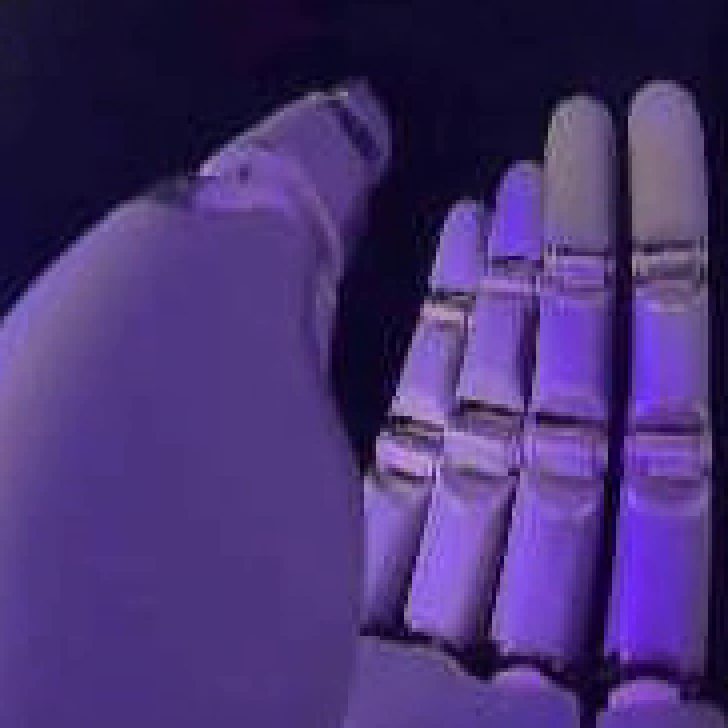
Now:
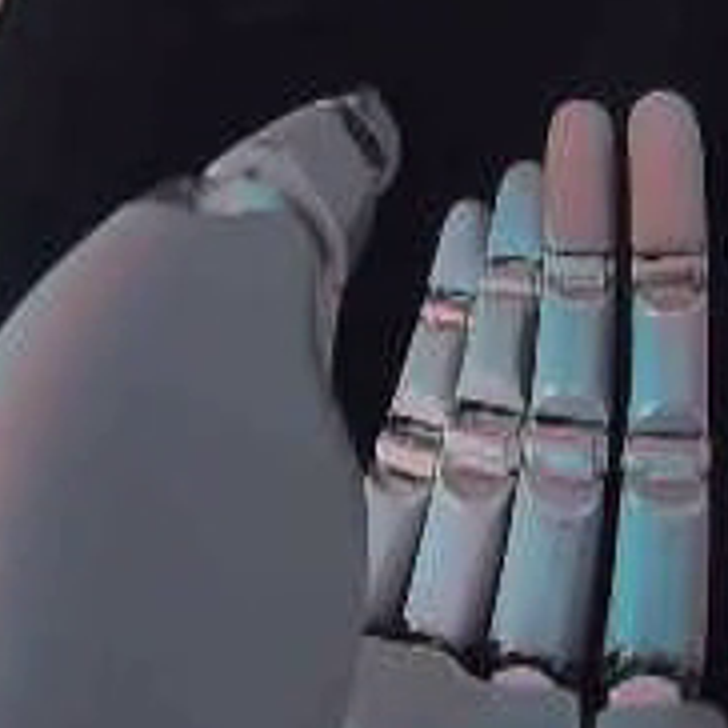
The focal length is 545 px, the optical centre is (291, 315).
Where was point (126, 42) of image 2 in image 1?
[130, 9]
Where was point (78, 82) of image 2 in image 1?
[82, 49]
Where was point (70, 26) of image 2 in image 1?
out of view
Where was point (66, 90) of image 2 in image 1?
[70, 57]
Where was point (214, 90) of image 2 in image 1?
[218, 57]
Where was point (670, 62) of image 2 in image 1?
[665, 39]
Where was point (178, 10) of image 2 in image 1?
out of view
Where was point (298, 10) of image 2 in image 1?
out of view
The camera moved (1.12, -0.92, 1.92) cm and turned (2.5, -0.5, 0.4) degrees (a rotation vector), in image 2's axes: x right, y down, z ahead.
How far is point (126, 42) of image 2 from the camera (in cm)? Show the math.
Match in image 1: (130, 9)
Lens distortion: too large to triangulate
Depth by eye ≈ 92.8 cm
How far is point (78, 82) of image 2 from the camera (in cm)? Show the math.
Match in image 1: (82, 49)
Lens distortion: too large to triangulate
Depth by eye ≈ 94.6 cm
